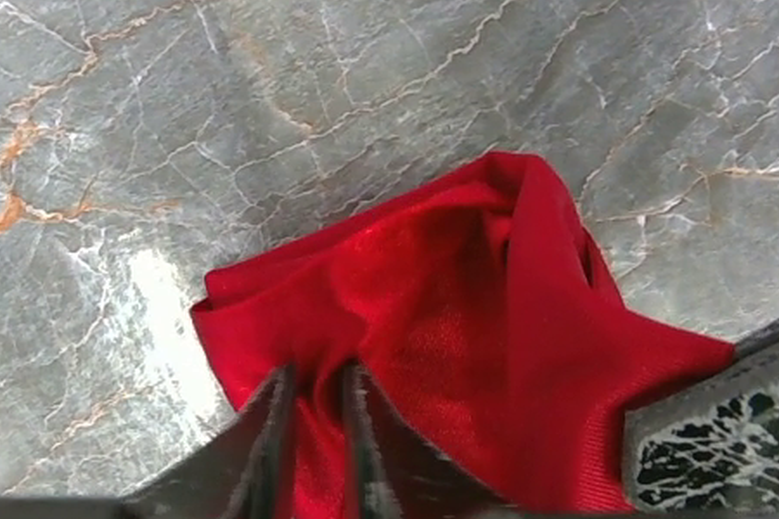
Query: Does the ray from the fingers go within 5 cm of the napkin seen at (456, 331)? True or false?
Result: true
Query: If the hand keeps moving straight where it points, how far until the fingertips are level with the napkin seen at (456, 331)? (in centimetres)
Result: 0.9
